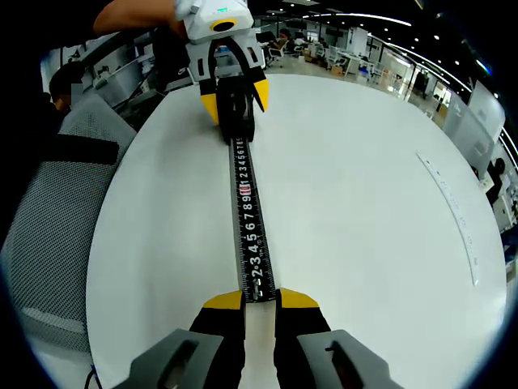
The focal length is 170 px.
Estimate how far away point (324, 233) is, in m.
0.148
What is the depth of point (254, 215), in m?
0.151
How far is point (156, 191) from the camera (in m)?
0.180
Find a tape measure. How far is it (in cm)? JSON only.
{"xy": [257, 285], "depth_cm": 11.6}
